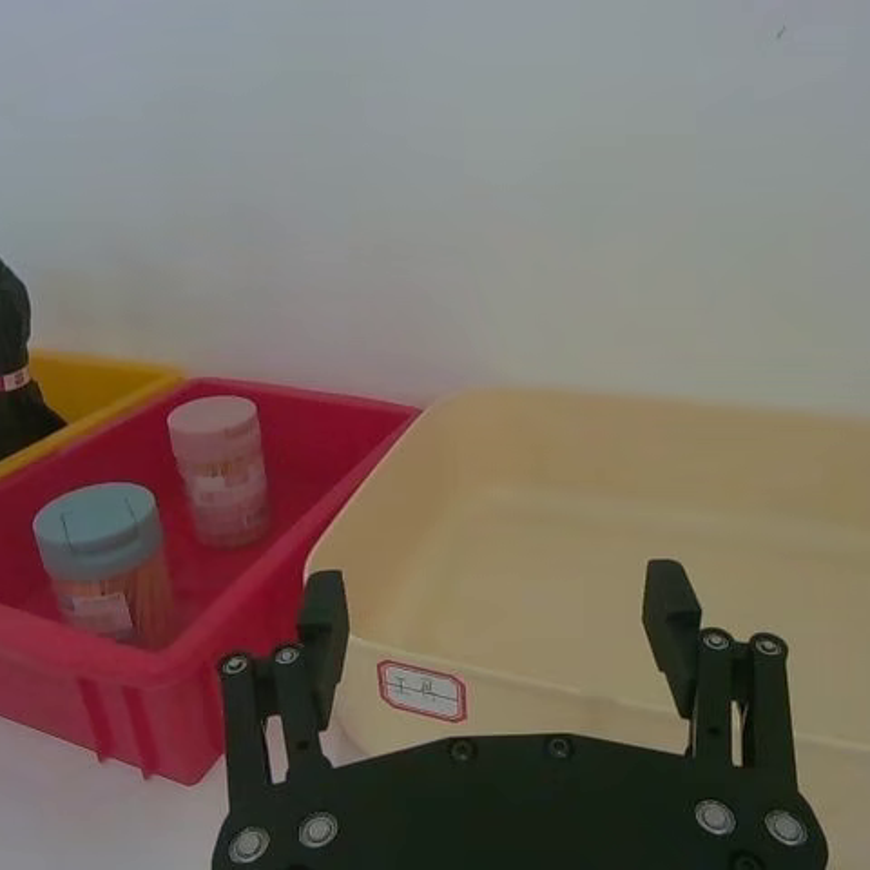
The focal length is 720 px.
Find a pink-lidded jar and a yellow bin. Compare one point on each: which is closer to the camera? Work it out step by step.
Pink-lidded jar: at (216, 435), depth ≈ 39.4 cm
Yellow bin: at (91, 390), depth ≈ 53.4 cm
Compare the depths: 39.4 < 53.4
Closer to the camera: pink-lidded jar
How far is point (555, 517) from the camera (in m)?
0.466
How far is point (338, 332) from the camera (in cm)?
48.9
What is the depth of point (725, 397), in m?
0.430
